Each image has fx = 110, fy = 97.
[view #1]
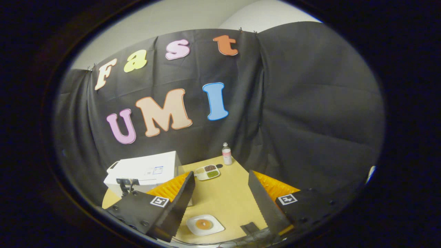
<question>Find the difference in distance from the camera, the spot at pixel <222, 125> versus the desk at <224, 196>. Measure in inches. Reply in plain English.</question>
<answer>Looks like 14.5 in.</answer>
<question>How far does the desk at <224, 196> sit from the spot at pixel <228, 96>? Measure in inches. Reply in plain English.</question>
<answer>It comes to 29.5 in.</answer>
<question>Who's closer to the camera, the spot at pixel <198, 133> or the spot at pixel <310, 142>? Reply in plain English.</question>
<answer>The closer one is the spot at pixel <310, 142>.</answer>
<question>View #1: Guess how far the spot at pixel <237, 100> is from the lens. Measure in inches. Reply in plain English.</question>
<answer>Approximately 31.3 in.</answer>
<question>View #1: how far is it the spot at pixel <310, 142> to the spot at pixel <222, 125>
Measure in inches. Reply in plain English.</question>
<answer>Roughly 25.5 in.</answer>
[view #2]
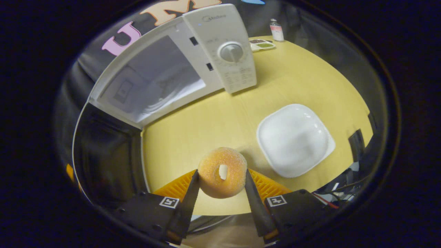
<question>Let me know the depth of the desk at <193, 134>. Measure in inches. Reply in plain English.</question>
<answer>Depth: 10.7 in.</answer>
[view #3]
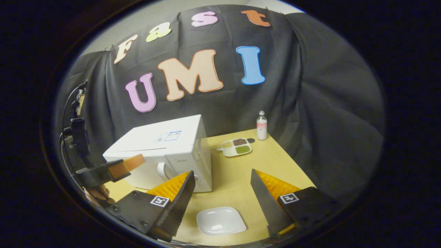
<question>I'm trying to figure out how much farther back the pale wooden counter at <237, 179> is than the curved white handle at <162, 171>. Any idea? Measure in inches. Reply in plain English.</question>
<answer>My estimate is 6.3 in.</answer>
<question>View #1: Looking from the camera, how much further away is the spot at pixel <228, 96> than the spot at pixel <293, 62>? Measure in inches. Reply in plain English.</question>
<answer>Roughly 12.4 in farther from the camera.</answer>
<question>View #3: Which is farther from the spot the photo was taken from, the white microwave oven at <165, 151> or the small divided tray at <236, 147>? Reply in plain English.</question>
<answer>The small divided tray is further away.</answer>
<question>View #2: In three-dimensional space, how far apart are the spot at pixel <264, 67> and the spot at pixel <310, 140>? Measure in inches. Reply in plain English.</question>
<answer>I'd say 11.1 in.</answer>
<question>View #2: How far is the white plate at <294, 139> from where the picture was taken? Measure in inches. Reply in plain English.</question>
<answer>The white plate at <294, 139> sits about 7.1 in away.</answer>
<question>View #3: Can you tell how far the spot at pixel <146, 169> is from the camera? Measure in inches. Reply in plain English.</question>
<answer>Close to 10.6 in.</answer>
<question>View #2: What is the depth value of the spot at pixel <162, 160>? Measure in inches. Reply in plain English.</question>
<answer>The depth is 10.8 in.</answer>
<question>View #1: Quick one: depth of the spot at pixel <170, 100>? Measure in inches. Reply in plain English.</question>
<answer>Somewhere near 26.1 in.</answer>
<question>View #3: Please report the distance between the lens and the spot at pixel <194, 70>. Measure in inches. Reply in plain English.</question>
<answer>I'd say 21.6 in.</answer>
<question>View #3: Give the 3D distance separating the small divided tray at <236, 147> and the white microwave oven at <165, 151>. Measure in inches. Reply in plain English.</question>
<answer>I'd say 16.6 in.</answer>
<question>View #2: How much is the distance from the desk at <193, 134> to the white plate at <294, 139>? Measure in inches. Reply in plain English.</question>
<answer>It comes to 9.3 in.</answer>
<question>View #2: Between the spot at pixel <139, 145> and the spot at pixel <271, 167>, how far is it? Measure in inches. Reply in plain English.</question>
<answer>Close to 15.9 in.</answer>
